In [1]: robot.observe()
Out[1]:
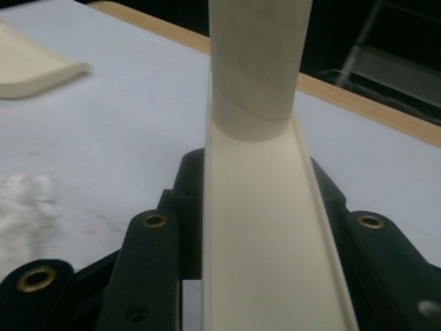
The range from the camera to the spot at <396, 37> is 137 centimeters.
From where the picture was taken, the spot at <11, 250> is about 19 centimeters away.
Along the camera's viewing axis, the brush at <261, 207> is 8 centimeters out.
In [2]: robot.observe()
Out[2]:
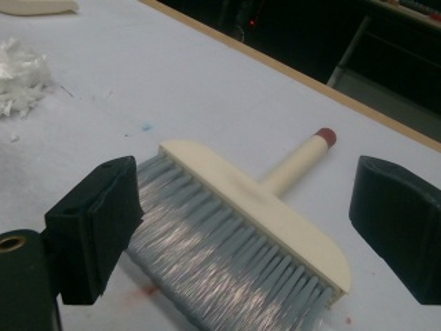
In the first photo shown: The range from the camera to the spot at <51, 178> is 23 centimeters.
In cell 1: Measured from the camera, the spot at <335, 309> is 6 centimeters away.
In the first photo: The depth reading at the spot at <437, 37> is 130 centimeters.
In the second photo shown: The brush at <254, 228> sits 20 centimeters from the camera.
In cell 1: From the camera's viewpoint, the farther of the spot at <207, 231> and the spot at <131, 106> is the spot at <131, 106>.
